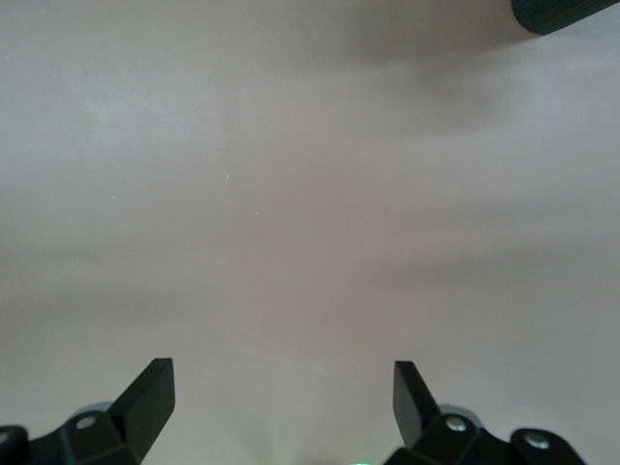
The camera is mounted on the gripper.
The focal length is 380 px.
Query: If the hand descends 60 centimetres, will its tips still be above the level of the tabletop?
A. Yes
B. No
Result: B.
